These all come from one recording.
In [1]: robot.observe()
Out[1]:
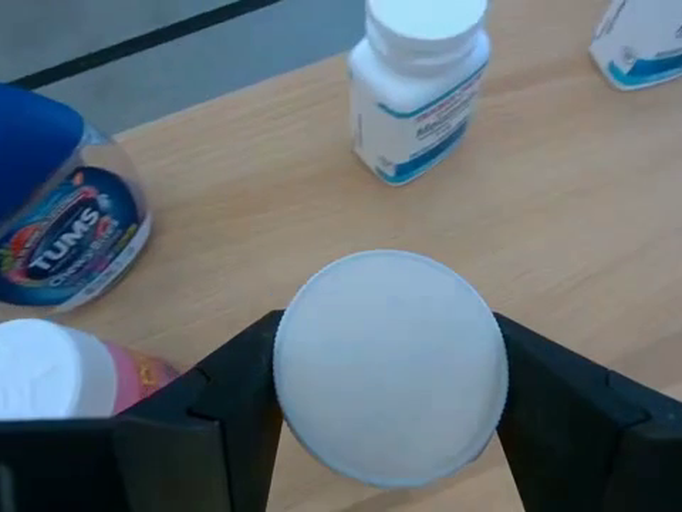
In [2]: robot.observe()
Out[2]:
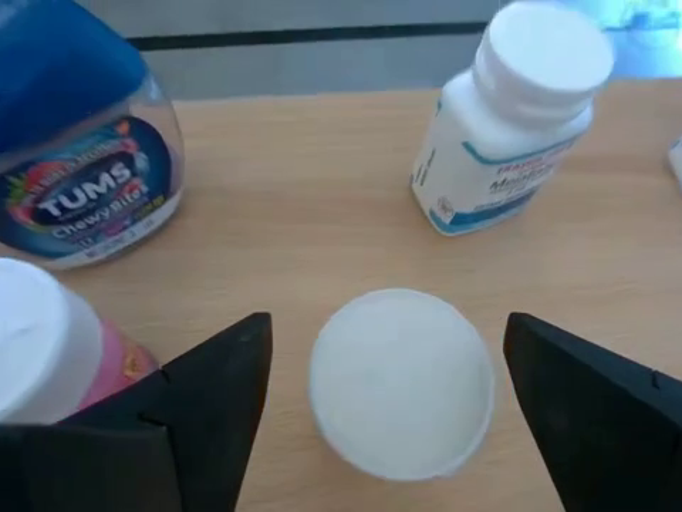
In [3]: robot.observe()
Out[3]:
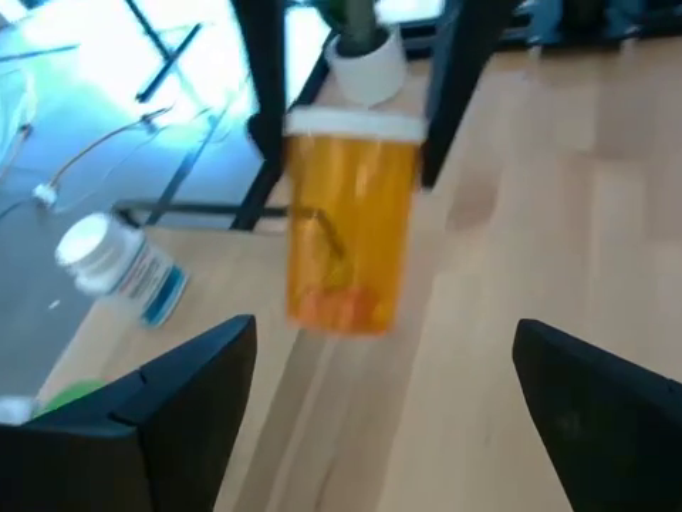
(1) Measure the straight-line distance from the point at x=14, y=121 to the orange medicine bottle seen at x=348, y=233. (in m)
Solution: About 2.916 m apart.
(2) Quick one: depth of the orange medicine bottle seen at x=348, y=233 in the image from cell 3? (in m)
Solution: Roughly 0.146 m.
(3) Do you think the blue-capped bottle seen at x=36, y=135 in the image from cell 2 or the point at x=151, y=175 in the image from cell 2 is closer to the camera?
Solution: Should be the blue-capped bottle seen at x=36, y=135 in the image from cell 2.
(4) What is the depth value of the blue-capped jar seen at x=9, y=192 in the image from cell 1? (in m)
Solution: Maybe 0.135 m.
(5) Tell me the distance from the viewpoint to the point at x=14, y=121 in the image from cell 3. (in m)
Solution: 2.403 m.
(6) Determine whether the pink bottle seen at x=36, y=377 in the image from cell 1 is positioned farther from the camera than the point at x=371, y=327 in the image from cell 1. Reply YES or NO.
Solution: YES
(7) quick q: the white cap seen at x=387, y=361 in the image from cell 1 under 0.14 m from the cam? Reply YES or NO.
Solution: YES
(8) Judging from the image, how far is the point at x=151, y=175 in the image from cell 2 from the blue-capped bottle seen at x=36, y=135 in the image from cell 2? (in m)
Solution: 0.041 m
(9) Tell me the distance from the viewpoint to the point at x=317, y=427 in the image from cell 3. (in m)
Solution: About 0.413 m.
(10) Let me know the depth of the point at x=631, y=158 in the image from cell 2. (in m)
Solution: The point at x=631, y=158 in the image from cell 2 sits about 0.230 m away.
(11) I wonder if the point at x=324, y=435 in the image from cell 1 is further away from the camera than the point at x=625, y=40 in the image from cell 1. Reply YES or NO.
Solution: NO
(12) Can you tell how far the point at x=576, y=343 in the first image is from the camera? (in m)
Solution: It's about 0.188 m away.
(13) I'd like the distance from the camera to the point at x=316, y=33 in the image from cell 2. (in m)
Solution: I'd estimate 1.387 m.
